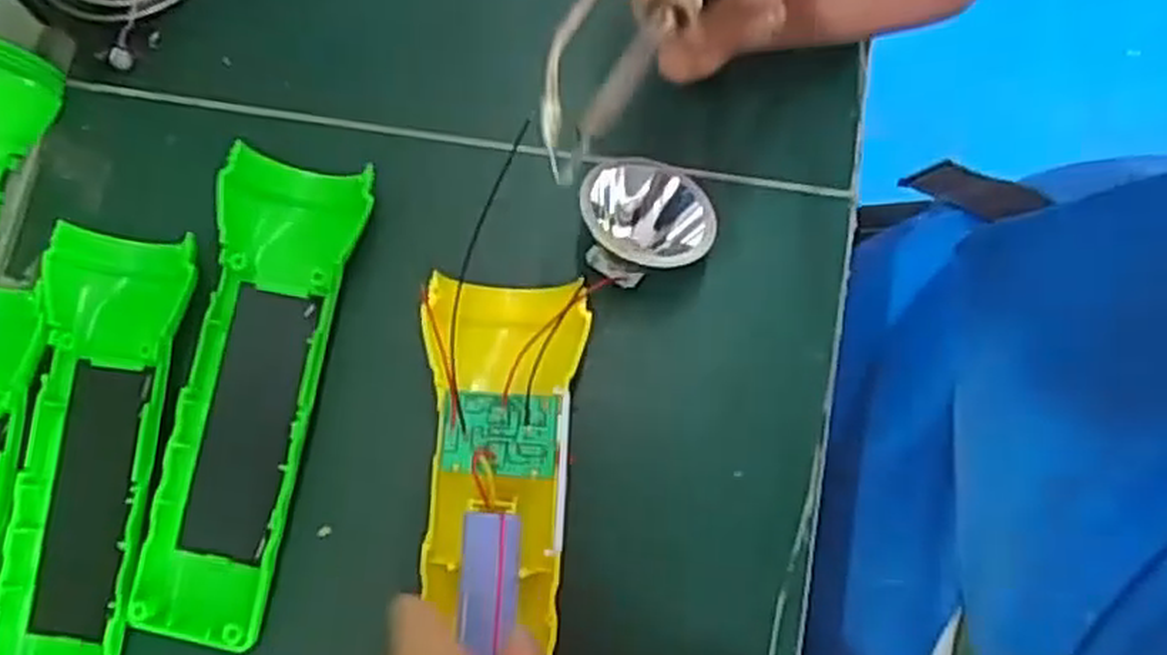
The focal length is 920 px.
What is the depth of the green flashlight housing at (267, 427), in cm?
30.2
